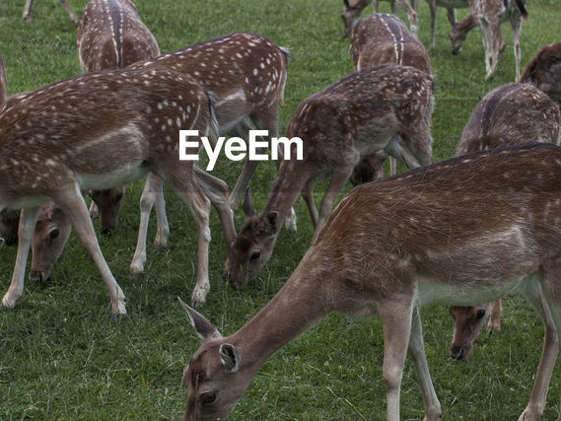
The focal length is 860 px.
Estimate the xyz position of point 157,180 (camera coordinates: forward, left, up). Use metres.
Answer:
(7.33, 1.03, 0.26)

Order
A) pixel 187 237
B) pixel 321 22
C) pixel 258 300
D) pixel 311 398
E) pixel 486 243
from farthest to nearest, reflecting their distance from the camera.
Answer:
pixel 321 22 > pixel 187 237 > pixel 258 300 > pixel 311 398 > pixel 486 243

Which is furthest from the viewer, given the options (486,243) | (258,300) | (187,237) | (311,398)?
(187,237)

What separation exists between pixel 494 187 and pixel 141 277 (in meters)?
3.24

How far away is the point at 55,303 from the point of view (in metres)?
6.53

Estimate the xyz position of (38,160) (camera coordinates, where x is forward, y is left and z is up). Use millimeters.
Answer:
(6133, 1682, 359)

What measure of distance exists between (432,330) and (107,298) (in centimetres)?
245

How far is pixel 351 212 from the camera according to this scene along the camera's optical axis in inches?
194

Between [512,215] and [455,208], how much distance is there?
12.6 inches

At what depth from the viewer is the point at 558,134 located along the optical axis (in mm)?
7852

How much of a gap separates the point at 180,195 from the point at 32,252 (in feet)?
4.34

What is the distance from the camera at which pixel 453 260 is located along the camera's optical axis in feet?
15.5

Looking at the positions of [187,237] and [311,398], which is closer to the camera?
[311,398]

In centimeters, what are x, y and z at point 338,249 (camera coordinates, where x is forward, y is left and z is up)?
(486, -33, -22)

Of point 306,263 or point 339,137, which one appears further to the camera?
point 339,137

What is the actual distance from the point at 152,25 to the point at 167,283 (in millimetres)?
8643

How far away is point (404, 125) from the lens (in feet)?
25.7

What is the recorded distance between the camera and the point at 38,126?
6.18 m

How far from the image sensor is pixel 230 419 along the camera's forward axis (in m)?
5.37

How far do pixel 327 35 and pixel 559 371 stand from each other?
390 inches

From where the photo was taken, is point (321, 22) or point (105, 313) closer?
point (105, 313)

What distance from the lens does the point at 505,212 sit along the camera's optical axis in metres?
4.78

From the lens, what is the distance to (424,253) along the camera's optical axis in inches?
186
